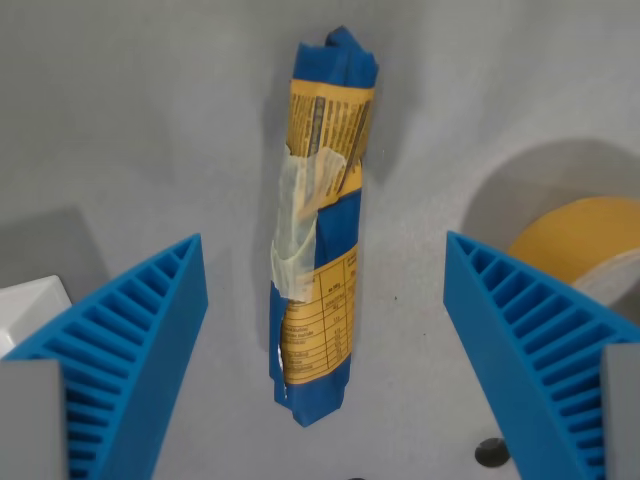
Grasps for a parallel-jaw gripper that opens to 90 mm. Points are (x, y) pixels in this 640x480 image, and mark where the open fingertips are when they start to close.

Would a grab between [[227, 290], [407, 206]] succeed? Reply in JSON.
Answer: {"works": true}

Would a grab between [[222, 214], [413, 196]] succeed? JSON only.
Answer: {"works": true}

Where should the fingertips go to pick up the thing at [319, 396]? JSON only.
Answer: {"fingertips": [[247, 235], [384, 241]]}

